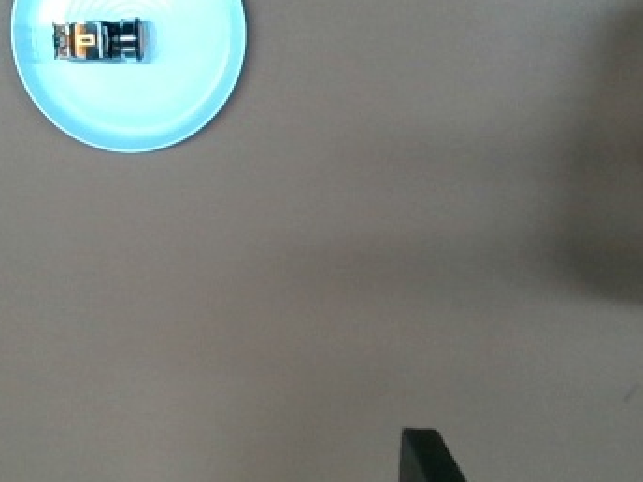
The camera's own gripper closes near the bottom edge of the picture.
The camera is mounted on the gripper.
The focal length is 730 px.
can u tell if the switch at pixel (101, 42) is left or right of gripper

left

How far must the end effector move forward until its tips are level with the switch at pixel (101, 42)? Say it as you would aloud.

forty-one centimetres

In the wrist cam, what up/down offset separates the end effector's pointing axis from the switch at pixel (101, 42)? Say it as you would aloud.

fifteen centimetres up

